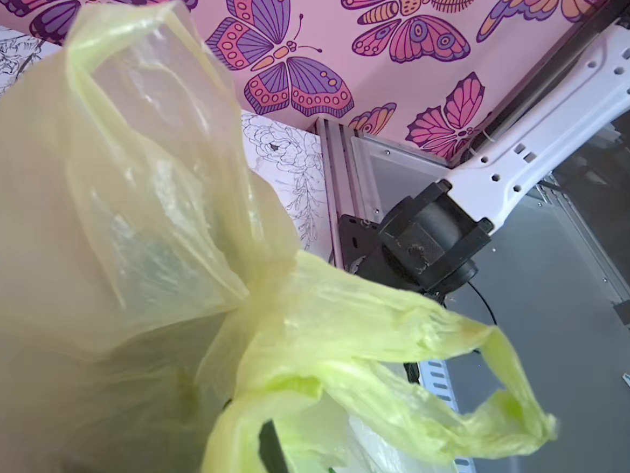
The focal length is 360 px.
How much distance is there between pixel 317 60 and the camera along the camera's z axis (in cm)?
56.4

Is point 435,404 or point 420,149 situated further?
point 420,149

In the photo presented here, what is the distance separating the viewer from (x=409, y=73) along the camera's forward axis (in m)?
0.599

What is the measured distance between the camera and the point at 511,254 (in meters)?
0.663

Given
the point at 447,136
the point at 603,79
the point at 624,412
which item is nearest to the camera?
the point at 603,79

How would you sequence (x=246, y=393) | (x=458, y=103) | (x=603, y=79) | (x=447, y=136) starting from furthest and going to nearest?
(x=447, y=136) → (x=458, y=103) → (x=603, y=79) → (x=246, y=393)

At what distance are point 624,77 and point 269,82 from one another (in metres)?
0.420

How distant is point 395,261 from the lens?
40.8cm

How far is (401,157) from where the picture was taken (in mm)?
674

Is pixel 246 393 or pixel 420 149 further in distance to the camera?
pixel 420 149

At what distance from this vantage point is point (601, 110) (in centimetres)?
34.5

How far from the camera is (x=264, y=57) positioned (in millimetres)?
551

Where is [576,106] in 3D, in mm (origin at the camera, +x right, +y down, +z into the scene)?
(215, -104, 349)

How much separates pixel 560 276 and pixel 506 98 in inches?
11.40

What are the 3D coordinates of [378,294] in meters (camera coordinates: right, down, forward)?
(0.017, 0.015, 0.111)

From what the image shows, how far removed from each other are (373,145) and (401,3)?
0.217 meters

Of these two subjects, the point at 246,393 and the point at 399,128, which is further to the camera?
the point at 399,128

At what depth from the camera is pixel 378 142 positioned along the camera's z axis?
684mm

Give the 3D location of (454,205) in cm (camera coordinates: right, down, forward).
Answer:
(12.1, -2.8, 35.8)

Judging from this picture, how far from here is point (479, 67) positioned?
23.72 inches

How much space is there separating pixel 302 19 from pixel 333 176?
0.217 metres

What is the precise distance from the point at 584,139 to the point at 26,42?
0.648 m

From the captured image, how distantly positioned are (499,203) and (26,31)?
660mm
